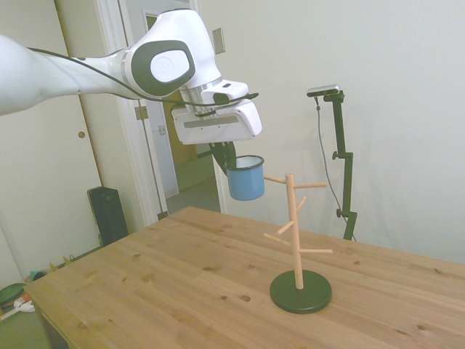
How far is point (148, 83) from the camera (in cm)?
46.5
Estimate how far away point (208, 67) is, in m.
0.529
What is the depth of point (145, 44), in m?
0.454
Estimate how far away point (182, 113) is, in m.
0.614
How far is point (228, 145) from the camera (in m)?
0.609
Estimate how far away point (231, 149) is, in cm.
62.4
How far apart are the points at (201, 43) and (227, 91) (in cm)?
9.5
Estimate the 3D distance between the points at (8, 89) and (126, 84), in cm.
17.8
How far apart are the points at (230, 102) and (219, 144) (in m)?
0.116
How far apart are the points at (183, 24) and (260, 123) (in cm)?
22.2
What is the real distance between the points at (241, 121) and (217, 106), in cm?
5.3
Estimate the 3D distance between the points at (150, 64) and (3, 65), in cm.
18.6
